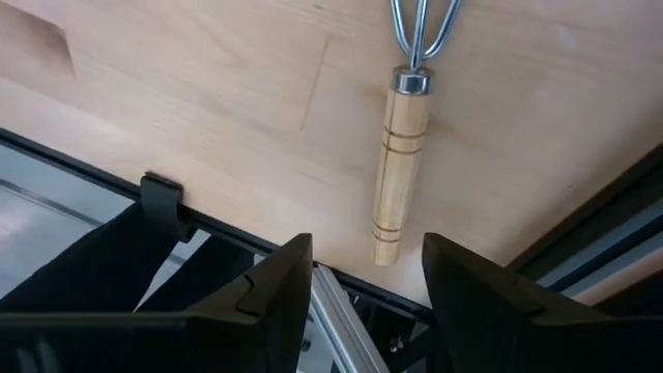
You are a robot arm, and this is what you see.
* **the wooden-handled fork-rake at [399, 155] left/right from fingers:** Right 1.6 centimetres
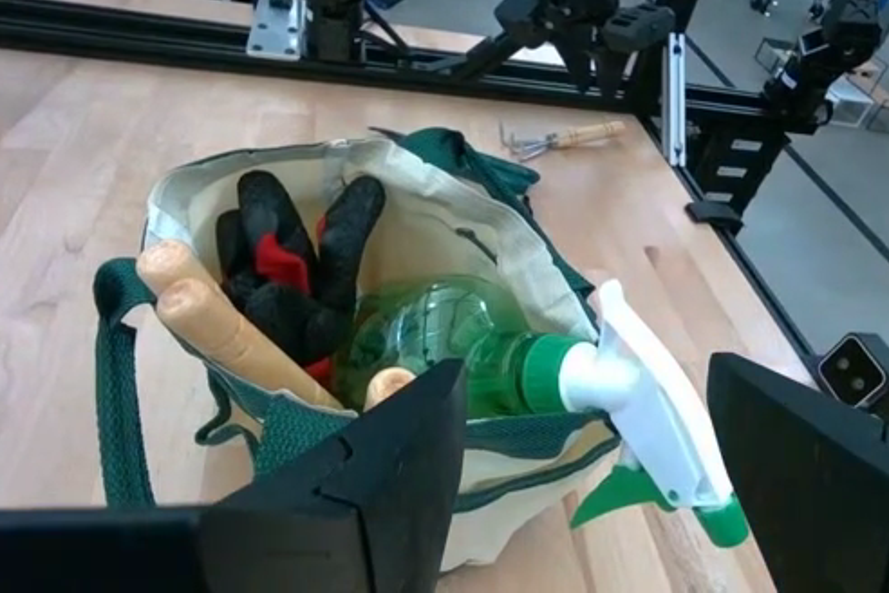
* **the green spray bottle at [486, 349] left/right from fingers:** Left 2.7 centimetres
